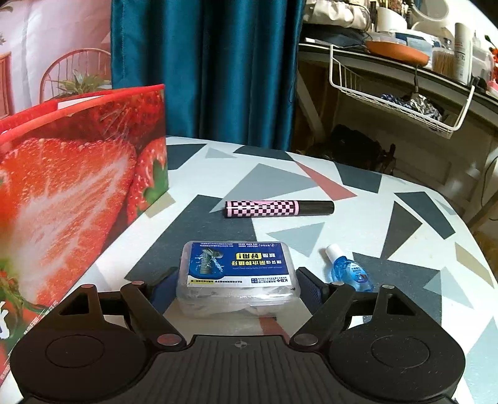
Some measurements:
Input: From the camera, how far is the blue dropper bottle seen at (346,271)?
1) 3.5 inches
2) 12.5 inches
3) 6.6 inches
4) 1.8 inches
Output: 3
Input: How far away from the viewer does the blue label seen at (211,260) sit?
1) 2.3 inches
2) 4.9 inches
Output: 2
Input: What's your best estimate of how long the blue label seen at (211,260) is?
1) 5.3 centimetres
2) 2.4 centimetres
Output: 1
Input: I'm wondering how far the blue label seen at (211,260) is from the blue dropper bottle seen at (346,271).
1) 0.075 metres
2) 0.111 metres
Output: 2
